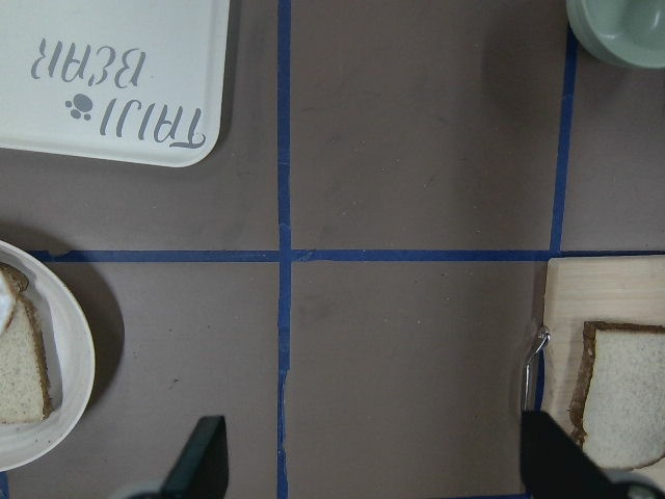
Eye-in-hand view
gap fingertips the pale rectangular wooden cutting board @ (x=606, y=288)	343 mm.
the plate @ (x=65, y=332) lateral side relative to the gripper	Left.
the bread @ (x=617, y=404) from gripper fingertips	364 mm.
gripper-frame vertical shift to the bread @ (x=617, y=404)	108 mm down.
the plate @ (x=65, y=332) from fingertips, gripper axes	232 mm to the left, then 35 mm down, then 230 mm forward.
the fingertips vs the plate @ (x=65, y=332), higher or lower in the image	Lower.
